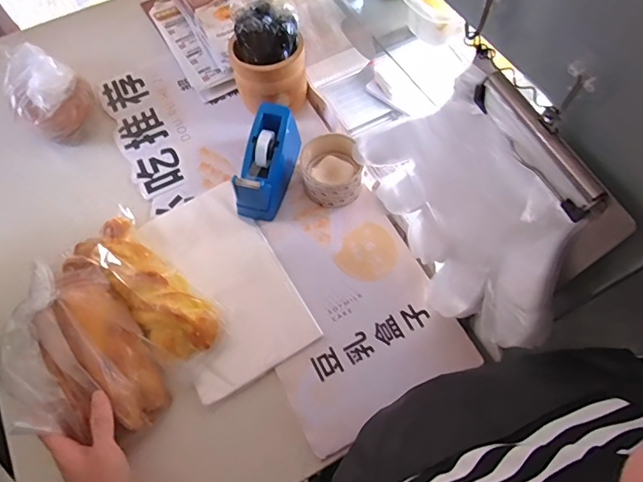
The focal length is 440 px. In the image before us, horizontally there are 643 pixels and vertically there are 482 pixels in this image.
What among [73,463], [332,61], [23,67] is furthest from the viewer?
[332,61]

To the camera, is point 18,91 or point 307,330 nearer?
point 307,330

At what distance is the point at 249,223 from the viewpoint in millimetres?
575

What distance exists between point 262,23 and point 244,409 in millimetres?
470

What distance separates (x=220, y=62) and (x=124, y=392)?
48.7 cm

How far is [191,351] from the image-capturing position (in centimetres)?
49.1

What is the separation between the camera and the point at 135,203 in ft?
1.945

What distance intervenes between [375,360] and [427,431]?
0.215 m

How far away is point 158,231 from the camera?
0.577m

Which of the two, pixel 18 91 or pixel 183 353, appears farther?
pixel 18 91

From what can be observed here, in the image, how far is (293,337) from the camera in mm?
510

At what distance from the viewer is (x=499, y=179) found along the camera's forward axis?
0.324 metres

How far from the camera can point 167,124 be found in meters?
0.655

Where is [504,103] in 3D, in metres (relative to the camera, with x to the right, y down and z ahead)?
(0.121, -0.091, 0.289)

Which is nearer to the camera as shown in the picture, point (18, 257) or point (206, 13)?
point (18, 257)

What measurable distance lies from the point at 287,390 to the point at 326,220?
0.222 metres

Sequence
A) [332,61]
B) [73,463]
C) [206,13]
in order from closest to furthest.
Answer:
[73,463], [206,13], [332,61]

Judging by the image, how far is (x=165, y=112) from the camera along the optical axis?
664 millimetres

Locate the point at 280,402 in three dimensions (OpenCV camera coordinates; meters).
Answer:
(-0.046, 0.180, 0.485)

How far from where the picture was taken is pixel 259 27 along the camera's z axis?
55.7 centimetres

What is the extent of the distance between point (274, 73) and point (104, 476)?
1.631ft

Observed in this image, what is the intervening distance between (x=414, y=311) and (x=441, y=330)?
38 mm

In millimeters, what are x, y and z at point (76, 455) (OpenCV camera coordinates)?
(-230, 201, 409)
